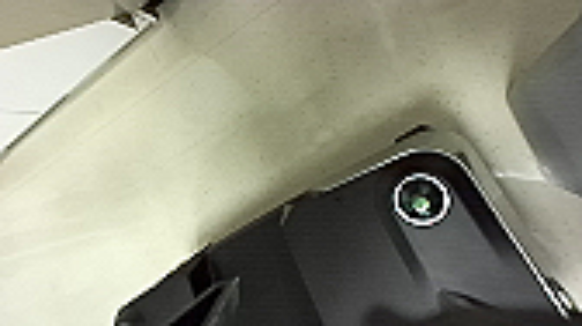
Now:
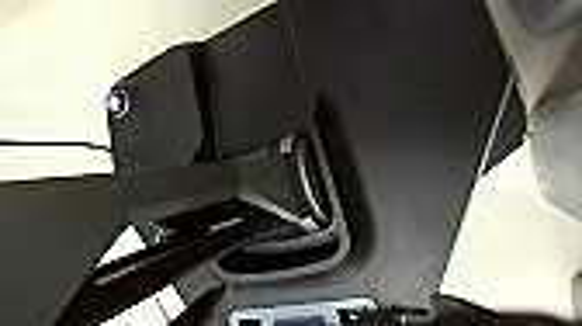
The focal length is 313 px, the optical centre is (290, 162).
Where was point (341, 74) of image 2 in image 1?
[332, 285]
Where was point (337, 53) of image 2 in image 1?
[323, 260]
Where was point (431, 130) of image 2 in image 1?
out of view
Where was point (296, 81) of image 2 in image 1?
[284, 278]
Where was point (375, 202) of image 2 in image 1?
out of view
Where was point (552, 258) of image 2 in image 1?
out of view
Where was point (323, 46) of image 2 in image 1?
[306, 252]
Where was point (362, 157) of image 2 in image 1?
out of view
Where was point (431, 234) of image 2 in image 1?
out of view
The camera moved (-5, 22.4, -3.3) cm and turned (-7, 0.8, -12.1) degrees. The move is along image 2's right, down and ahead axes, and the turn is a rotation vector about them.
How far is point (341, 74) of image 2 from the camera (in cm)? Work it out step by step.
Same point in image 1: (332, 285)
Lens distortion: small
Corrected for the turn = (332, 285) rotated by (7, -0.8, 12.1) degrees = (304, 248)
Disparity in y = 248 - 74 = 174 px
Pixels from centre = 248 - 162 = 86 px
Depth = (focal length × move down - pixels from centre × move ahead) / disparity = (313 × 22.4 - 86 × (-3.3)) / 174 = (7011.2 - (-283.8)) / 174 = 7295 / 174 = 41.9 cm
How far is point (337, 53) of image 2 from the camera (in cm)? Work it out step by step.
Same point in image 1: (323, 260)
Lens distortion: small
Corrected for the turn = (323, 260) rotated by (7, -0.8, 12.1) degrees = (301, 224)
Disparity in y = 224 - 53 = 171 px
Pixels from centre = 224 - 162 = 62 px
Depth = (focal length × move down - pixels from centre × move ahead) / disparity = (313 × 22.4 - 62 × (-3.3)) / 171 = (7011.2 - (-204.6)) / 171 = 7215.8 / 171 = 42.2 cm
